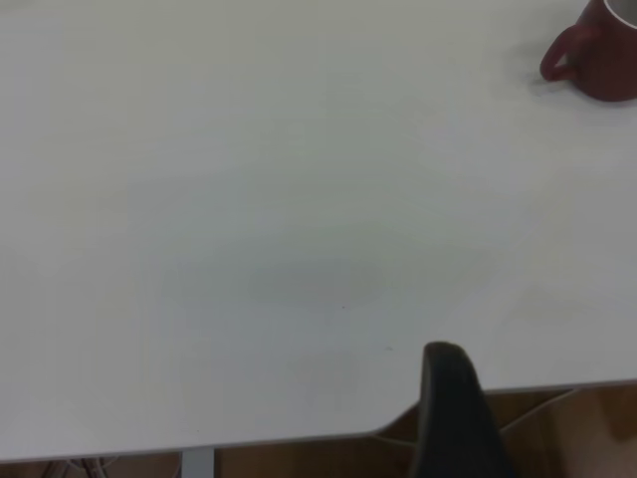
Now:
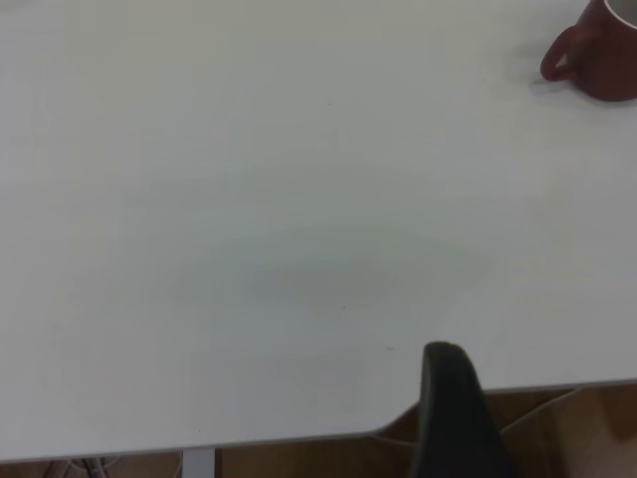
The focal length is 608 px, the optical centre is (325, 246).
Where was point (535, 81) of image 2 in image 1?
[535, 81]
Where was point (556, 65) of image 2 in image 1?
[556, 65]
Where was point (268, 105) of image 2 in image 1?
[267, 104]
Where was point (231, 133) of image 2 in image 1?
[230, 133]
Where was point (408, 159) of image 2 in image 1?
[407, 159]
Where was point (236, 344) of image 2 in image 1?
[234, 344]
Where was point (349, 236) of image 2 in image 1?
[348, 236]
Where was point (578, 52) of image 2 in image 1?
[578, 52]
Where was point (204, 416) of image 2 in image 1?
[202, 417]
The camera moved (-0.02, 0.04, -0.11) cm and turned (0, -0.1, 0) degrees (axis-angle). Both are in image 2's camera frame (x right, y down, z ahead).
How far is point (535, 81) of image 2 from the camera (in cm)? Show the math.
In image 1: (535, 81)
Lens distortion: small
With the camera's turn undone = (535, 81) rotated by (0, 0.1, 0) degrees = (536, 81)
Disparity in x = 536 − 535 = 1 px, too small to triangulate
Depth ≈ 59.0 cm
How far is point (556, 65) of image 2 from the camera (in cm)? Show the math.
In image 1: (556, 65)
Lens distortion: small
With the camera's turn undone = (556, 65) rotated by (0, 0.1, 0) degrees = (557, 65)
Disparity in x = 557 − 556 = 1 px, too small to triangulate
Depth ≈ 57.9 cm
